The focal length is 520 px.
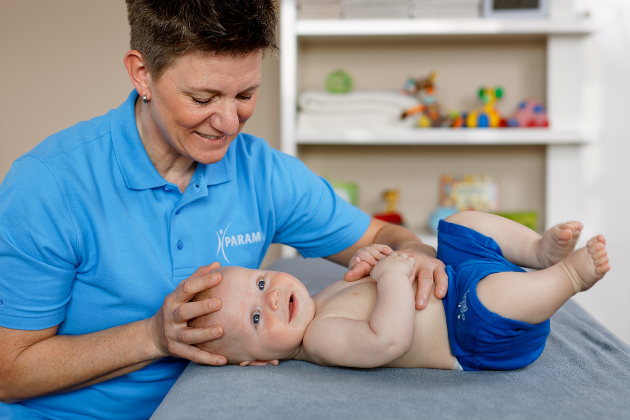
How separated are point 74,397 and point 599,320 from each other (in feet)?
7.51

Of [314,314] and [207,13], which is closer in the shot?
[207,13]

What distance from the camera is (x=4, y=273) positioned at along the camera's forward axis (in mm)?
992

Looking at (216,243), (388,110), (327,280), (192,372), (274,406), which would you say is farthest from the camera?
(388,110)

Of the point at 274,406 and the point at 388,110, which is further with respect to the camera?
the point at 388,110

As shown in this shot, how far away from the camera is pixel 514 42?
244cm

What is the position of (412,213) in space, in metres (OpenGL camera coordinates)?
(0.49, -0.02, -2.59)

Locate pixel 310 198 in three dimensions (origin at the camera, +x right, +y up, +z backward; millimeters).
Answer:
(-13, 32, -1406)

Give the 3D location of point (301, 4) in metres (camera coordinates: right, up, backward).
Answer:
(-0.06, 0.89, -2.24)

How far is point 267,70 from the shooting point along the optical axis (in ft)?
8.36

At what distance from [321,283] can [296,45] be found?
3.78 feet

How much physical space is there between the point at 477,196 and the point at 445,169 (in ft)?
0.68

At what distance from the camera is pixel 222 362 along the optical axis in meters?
1.04

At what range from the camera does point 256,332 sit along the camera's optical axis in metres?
1.07

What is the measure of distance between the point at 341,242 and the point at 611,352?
0.68 m

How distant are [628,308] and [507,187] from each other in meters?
0.78

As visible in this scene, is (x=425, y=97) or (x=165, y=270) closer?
(x=165, y=270)

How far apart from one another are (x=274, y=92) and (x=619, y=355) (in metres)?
1.93

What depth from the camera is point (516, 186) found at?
2.53m

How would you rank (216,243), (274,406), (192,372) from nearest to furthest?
(274,406) → (192,372) → (216,243)

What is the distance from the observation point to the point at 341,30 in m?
2.21

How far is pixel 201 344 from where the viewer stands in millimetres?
1070

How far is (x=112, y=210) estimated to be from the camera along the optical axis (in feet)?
3.63
